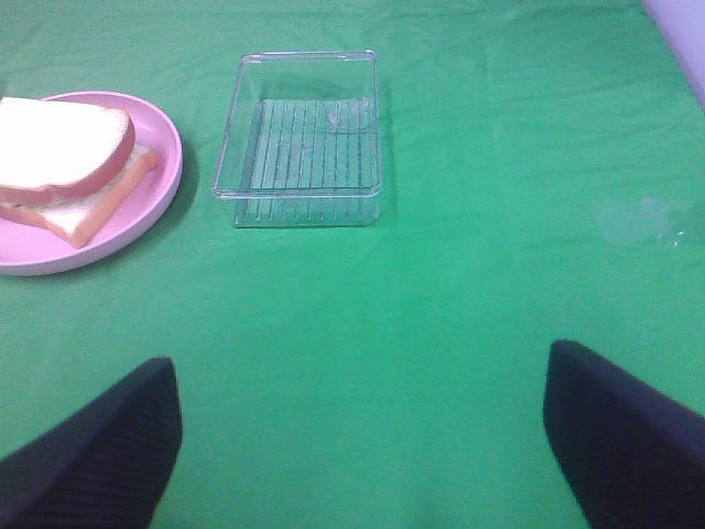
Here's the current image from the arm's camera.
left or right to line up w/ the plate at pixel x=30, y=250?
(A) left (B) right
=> (A) left
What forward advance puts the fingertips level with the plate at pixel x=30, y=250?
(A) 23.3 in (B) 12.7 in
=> (B) 12.7 in
